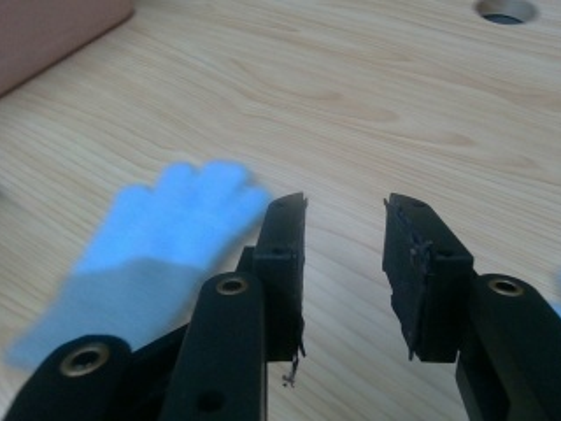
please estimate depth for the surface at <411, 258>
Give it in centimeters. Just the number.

7.9

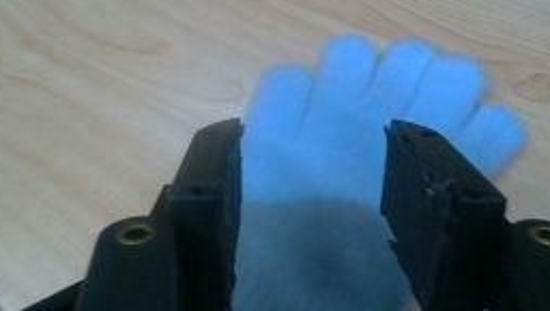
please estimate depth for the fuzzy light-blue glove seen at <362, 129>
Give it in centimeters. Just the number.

15.6

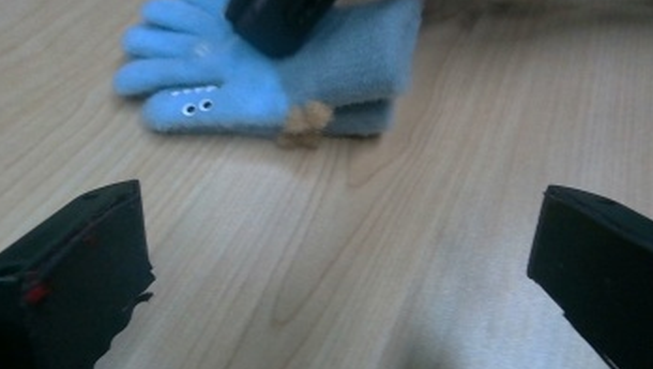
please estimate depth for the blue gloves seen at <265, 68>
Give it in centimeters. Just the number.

17.0

